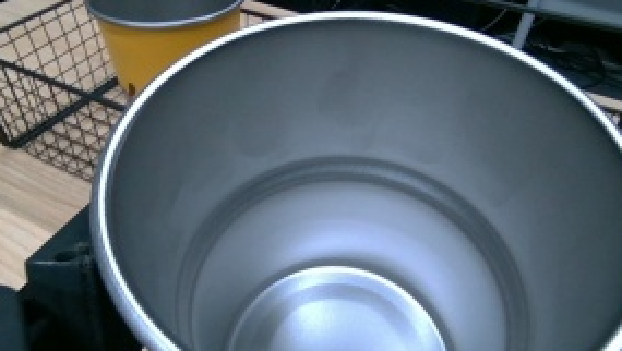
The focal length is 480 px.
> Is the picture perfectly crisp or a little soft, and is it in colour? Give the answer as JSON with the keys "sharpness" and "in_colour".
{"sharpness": "a little soft", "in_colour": true}
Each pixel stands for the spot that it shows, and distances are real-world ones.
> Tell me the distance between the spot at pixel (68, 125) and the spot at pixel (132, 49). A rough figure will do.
approximately 15 centimeters
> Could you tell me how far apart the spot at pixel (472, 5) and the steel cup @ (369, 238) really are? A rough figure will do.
approximately 153 centimeters
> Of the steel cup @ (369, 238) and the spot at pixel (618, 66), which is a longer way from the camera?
the spot at pixel (618, 66)
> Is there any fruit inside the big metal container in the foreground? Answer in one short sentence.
No, there is no fruit inside it.
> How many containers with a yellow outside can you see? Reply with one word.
One
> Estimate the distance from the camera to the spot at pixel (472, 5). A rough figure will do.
approximately 146 centimeters
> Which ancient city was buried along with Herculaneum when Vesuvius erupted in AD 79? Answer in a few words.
The Roman city of Pompeii
